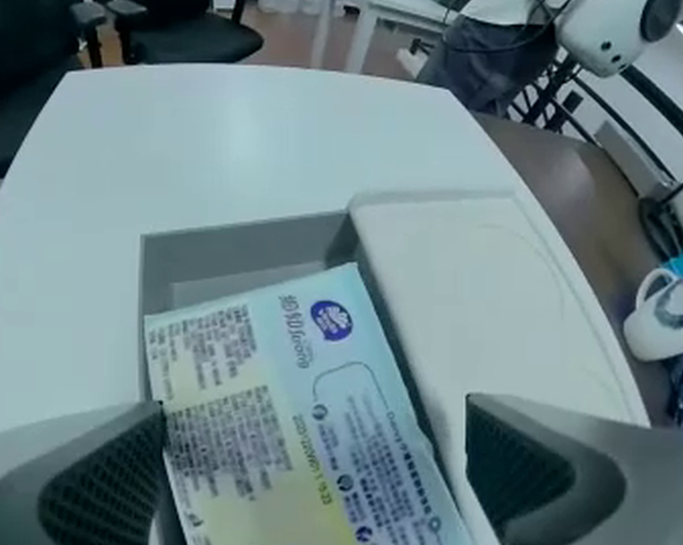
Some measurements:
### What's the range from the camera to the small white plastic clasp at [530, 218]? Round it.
Can't see any small white plastic clasp.

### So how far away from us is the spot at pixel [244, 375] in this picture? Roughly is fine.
Roughly 107 mm.

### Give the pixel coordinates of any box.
[236, 249]

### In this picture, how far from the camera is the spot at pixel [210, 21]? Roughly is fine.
Roughly 1104 mm.

